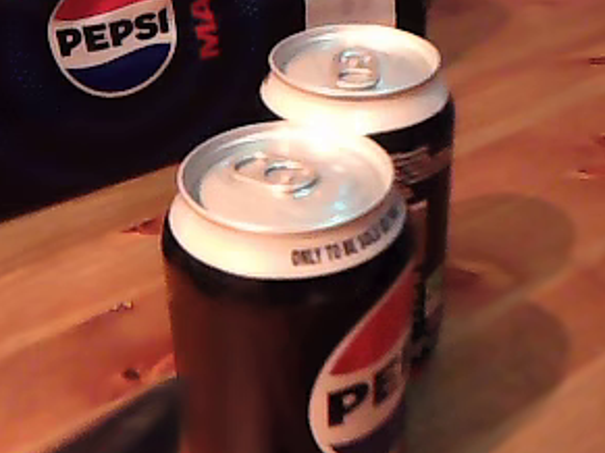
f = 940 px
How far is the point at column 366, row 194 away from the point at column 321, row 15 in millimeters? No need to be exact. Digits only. 272
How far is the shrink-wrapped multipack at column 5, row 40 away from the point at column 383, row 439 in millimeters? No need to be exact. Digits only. 241
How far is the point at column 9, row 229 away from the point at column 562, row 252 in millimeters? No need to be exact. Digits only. 241
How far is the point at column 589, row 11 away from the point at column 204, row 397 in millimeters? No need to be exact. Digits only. 489
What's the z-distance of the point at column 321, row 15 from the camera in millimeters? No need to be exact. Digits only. 480
